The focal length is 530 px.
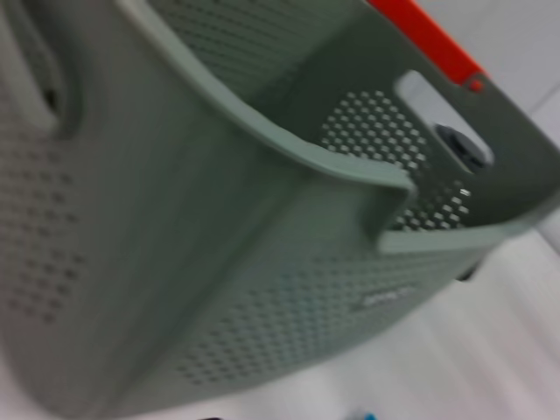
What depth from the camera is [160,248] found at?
178 millimetres

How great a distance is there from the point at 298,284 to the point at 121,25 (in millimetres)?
121

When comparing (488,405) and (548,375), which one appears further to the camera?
(548,375)

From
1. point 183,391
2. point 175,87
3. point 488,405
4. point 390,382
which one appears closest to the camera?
point 175,87

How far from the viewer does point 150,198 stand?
17.0 cm

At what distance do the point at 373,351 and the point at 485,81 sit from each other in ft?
0.782

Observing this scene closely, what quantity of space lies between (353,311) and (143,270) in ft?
0.465

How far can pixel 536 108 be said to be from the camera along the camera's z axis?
0.944 metres

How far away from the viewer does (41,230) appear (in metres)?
0.210

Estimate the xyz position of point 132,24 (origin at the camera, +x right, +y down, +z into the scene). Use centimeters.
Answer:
(-3.7, -5.0, 14.2)

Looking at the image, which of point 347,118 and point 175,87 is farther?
point 347,118

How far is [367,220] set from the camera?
19.5cm

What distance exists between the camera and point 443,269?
1.084 feet

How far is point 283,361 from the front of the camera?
0.995ft

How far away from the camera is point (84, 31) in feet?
0.528

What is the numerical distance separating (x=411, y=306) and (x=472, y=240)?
0.465 feet

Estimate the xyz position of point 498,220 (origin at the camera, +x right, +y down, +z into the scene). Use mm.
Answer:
(179, 6, 430)

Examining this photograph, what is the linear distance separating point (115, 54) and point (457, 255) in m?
0.230

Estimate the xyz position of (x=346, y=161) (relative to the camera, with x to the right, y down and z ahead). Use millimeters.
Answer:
(21, -15, 157)

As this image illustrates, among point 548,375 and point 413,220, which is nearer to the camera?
point 413,220

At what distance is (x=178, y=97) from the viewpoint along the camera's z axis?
5.79 inches

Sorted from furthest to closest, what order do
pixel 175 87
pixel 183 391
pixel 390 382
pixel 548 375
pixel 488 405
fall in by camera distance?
pixel 548 375
pixel 488 405
pixel 390 382
pixel 183 391
pixel 175 87

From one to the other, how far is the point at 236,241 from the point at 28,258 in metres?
0.100
